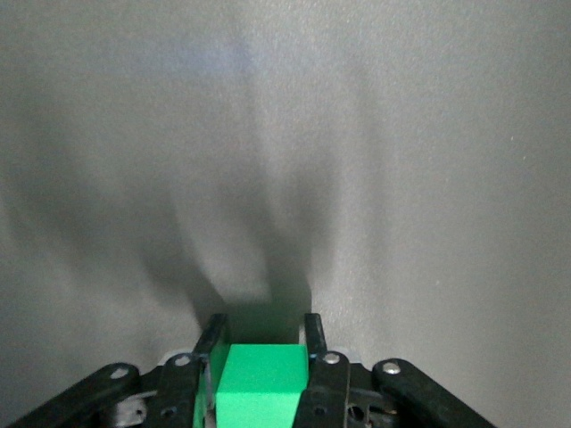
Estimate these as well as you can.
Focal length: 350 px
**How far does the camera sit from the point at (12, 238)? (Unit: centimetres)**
Around 14.2 cm.

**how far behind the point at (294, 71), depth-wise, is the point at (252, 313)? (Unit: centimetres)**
Around 2.5 cm.

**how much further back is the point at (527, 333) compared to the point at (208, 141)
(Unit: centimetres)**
Around 3.9 cm.

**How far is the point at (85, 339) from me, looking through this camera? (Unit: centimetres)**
Around 15.6 cm.

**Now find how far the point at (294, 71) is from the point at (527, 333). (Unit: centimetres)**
Around 17.5 cm.

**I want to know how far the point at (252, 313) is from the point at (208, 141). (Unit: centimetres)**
Around 8.0 cm.

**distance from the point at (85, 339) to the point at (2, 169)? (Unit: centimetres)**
Around 8.0 cm.

